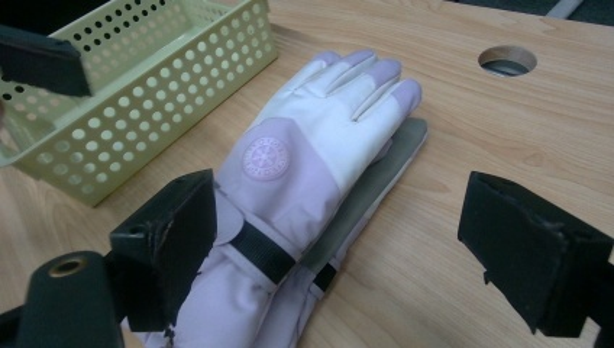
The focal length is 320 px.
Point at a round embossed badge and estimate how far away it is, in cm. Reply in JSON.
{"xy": [265, 155], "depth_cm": 19.2}
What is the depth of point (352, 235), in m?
0.210
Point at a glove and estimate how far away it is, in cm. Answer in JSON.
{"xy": [323, 126], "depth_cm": 20.4}
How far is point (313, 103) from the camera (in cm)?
21.5
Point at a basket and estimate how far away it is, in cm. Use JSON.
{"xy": [173, 52], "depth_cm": 28.5}
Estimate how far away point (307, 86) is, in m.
0.228
